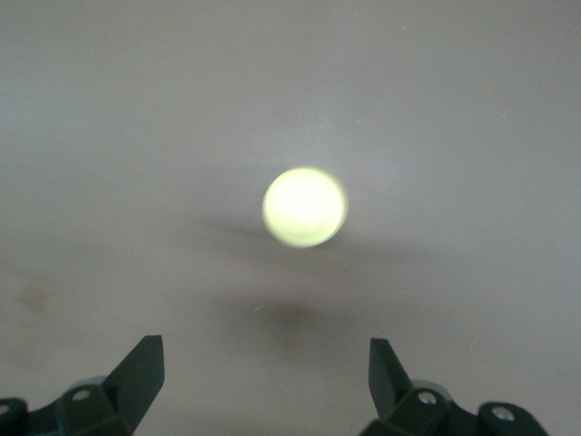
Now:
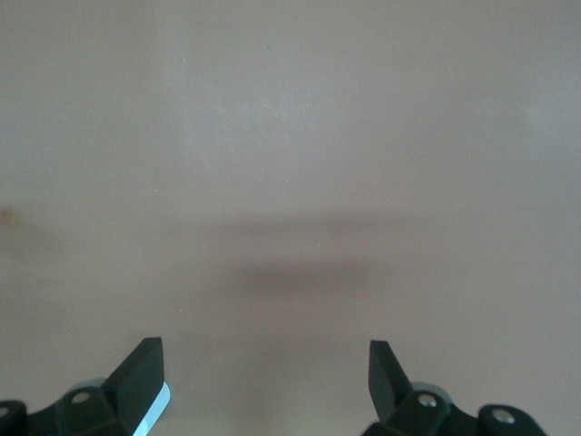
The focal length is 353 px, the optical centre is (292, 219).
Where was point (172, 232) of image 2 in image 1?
[266, 381]
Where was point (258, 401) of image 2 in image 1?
out of view
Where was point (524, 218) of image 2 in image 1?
out of view
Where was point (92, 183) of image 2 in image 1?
[163, 274]
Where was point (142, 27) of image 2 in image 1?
[308, 59]
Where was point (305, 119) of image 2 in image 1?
[532, 255]
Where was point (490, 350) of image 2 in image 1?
out of view
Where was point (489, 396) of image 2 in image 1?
out of view
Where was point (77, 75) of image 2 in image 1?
[189, 109]
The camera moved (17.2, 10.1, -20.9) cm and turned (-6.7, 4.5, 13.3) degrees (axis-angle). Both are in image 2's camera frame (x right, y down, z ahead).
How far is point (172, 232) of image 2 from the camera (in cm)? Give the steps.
Same point in image 1: (266, 381)
Lens distortion: small
With the camera's turn undone = (266, 381) rotated by (6.7, -4.5, -13.3) degrees = (272, 339)
Shift in y = 339 - 232 = 107 px
Pixels from centre = 339 - 219 = 120 px
Depth = (focal length * move down - pixels from centre * move ahead) / shift = (353 * 10.1 - 120 * (-20.9)) / 107 = (3565.3 - (-2508)) / 107 = 6073.3 / 107 = 56.8 cm
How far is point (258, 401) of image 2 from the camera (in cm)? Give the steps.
Same point in image 1: out of view, so can't triangulate
Estimated depth ≈ 62.1 cm
